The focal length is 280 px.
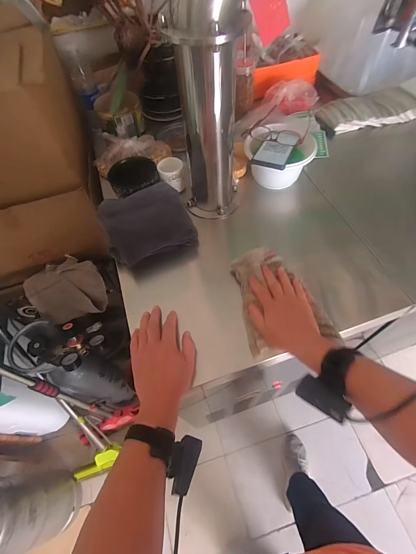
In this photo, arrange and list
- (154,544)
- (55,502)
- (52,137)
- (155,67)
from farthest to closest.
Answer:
(55,502), (155,67), (52,137), (154,544)

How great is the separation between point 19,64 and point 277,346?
2.416 ft

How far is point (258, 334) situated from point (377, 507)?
1083mm

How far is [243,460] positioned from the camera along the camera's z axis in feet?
3.838

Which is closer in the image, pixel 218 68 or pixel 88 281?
pixel 218 68

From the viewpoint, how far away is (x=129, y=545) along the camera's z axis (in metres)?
0.282

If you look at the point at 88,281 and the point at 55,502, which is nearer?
the point at 88,281

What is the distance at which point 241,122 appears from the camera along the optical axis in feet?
2.590

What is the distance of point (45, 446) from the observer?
118.2cm

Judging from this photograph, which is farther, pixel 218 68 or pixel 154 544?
pixel 218 68

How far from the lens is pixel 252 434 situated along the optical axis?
123.0cm

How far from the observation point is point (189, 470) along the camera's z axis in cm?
37.6

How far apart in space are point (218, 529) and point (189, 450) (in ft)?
3.112

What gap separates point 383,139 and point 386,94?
0.536 metres

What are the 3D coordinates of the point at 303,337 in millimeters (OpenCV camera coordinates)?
(159, 101, 461)

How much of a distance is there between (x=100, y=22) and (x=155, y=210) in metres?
0.631

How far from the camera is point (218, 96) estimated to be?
18.68 inches

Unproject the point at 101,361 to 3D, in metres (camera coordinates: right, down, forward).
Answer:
(-0.414, 0.326, 1.081)

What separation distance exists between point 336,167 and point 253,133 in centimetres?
94.3

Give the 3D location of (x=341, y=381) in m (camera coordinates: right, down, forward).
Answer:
(0.182, 0.143, 0.380)

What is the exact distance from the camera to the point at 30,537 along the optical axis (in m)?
0.832

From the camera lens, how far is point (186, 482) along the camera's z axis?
0.366 m

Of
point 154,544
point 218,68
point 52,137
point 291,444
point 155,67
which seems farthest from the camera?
point 291,444
